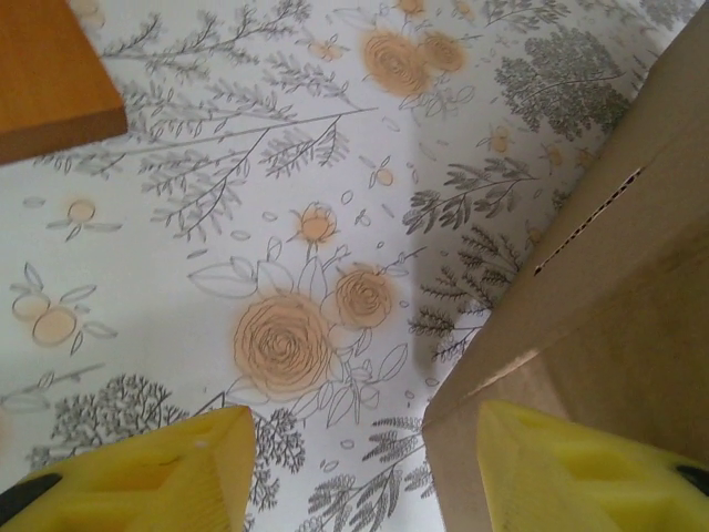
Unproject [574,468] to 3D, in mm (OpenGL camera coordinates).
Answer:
(36, -34, -71)

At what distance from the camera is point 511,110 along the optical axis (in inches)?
10.94

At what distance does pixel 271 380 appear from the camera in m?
0.165

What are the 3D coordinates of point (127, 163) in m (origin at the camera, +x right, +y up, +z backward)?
(-0.091, 0.041, -0.168)

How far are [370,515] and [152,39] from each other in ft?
0.721

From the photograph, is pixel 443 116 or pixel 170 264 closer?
pixel 170 264

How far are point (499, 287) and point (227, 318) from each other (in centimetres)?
13.9

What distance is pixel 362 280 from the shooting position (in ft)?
0.639

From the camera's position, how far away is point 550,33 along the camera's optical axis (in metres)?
0.328

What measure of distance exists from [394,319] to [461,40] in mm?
198

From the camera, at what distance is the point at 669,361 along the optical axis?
0.075 meters

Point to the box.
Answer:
[620, 255]

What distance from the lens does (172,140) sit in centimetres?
17.9

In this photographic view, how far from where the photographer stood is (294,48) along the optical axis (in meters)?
0.221

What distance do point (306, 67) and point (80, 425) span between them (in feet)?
0.607

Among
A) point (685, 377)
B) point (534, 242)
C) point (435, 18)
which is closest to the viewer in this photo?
point (685, 377)

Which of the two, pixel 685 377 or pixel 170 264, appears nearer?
pixel 685 377

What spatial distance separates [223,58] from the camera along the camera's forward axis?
201 mm
